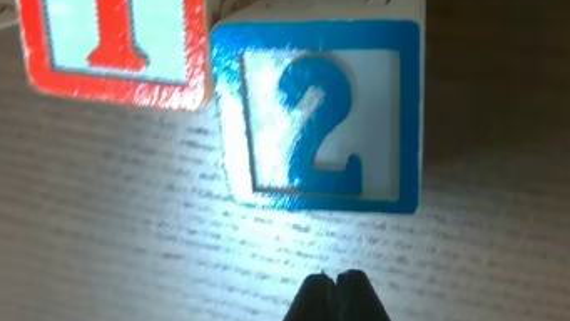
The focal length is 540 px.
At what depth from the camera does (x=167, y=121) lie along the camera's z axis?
119 mm

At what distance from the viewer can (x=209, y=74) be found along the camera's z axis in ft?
0.261

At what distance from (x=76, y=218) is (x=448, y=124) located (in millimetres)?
92

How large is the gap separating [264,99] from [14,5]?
58mm

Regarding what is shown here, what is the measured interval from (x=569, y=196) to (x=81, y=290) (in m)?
0.120

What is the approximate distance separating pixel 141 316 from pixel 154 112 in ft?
0.188

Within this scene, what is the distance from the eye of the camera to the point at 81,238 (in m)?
0.140

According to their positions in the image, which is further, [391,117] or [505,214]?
[505,214]

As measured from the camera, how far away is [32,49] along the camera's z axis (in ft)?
0.276

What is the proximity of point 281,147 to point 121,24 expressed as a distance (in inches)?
1.15

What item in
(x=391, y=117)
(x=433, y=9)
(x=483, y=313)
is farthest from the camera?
(x=483, y=313)

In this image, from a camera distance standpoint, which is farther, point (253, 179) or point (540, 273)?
point (540, 273)

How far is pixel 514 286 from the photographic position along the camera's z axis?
0.377 feet

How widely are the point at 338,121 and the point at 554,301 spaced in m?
0.073

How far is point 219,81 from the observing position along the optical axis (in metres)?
0.078

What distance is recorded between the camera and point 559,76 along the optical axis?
3.70 inches

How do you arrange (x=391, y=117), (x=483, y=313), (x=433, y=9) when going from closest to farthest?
(x=391, y=117) < (x=433, y=9) < (x=483, y=313)

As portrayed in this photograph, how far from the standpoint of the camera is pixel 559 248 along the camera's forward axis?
0.108 m

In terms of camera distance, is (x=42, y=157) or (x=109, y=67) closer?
(x=109, y=67)

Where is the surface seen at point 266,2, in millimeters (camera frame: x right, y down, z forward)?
(-3, -26, 89)

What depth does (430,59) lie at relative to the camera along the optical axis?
0.324 ft

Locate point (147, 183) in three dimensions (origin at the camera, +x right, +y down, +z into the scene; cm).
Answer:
(-3.1, 0.5, 12.7)

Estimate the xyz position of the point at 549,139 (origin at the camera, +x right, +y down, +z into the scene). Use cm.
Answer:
(5.0, -0.4, 9.9)
